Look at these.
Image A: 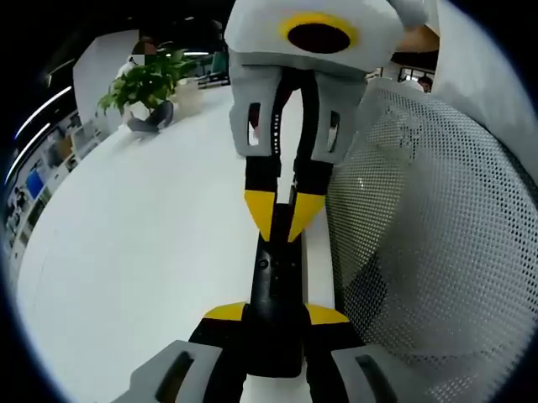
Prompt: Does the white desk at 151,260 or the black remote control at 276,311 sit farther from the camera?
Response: The white desk

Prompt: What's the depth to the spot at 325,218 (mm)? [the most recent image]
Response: 188 mm

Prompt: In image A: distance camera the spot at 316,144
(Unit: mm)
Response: 107 mm

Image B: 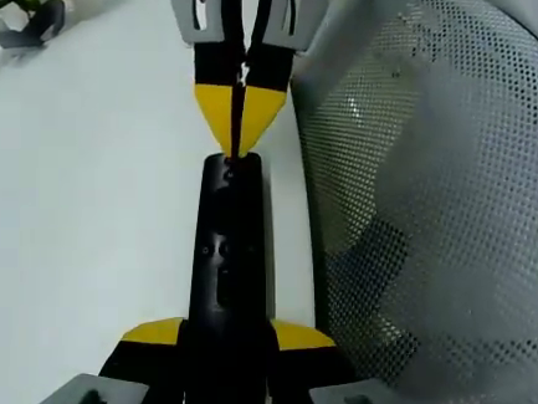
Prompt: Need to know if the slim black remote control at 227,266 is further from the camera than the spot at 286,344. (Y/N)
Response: Y

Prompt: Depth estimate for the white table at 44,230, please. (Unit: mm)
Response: 138 mm

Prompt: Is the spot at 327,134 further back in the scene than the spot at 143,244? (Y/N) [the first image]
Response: N

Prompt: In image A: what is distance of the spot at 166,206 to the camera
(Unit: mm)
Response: 204 mm

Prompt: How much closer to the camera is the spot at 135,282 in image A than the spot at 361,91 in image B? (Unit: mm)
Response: 50 mm

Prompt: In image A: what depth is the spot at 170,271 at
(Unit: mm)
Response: 146 mm

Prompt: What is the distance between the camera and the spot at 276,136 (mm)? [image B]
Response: 202 mm

